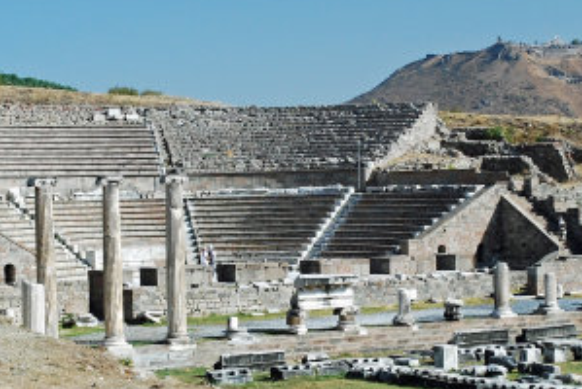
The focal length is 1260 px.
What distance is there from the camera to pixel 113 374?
59.3 feet

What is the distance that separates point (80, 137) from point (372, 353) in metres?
28.4

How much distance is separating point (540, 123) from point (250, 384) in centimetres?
4773

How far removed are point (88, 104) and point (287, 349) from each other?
38.3 meters

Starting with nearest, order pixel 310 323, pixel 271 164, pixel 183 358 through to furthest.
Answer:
pixel 183 358, pixel 310 323, pixel 271 164

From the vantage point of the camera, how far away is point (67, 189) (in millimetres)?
47587

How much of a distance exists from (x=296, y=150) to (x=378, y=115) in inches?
224

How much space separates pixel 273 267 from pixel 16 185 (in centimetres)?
1353

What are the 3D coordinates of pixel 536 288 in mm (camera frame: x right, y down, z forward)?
(7645, 2941, 38964)

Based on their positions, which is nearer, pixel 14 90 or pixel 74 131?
pixel 74 131

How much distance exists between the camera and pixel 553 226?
45063 mm

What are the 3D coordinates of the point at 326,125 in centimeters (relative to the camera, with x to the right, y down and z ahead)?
(163, -321, 5861)

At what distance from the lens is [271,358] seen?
25095mm

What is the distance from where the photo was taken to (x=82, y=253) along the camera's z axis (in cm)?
4006

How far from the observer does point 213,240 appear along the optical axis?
44.8 m

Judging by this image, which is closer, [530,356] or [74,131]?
[530,356]

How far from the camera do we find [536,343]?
91.4ft

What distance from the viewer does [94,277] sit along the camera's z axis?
3208 centimetres

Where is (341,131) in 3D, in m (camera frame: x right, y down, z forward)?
(2.31, -2.88, 57.43)

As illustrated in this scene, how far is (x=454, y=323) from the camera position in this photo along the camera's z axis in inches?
1211

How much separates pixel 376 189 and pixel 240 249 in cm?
711

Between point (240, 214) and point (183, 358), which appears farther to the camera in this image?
point (240, 214)

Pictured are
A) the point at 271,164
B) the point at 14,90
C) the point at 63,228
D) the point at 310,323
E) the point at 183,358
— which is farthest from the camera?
the point at 14,90
